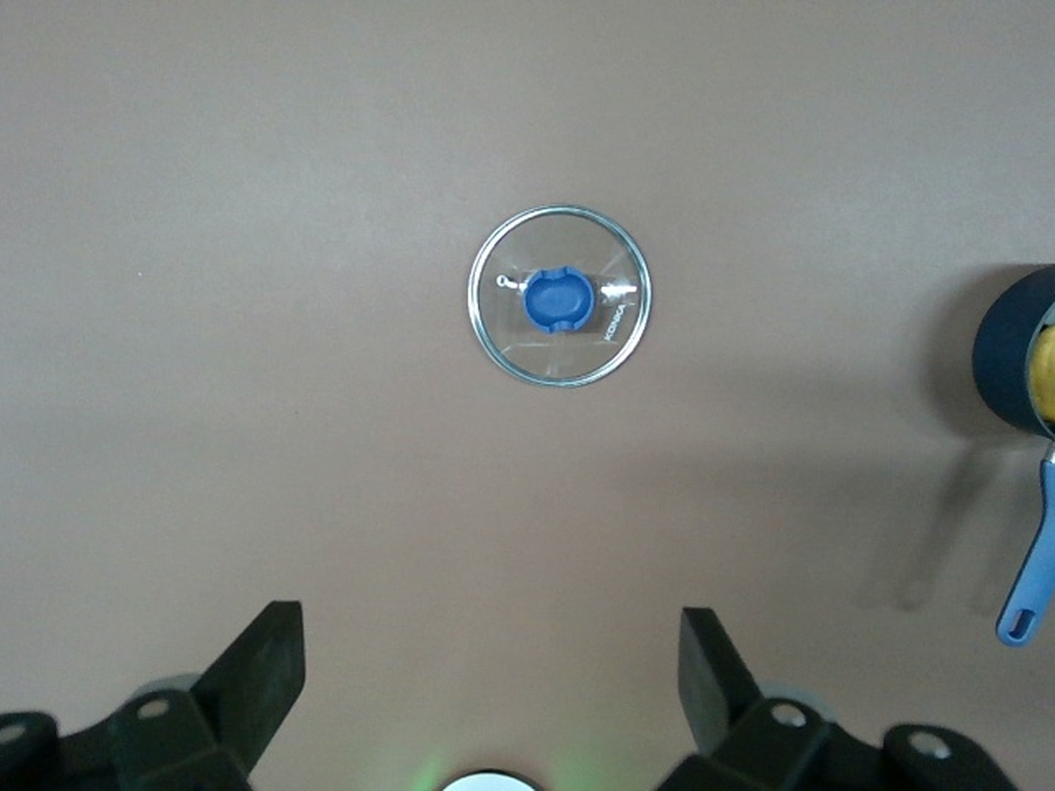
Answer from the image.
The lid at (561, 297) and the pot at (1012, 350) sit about 38.1 centimetres from each other.
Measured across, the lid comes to 17.3 centimetres.
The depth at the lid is 55.7 centimetres.
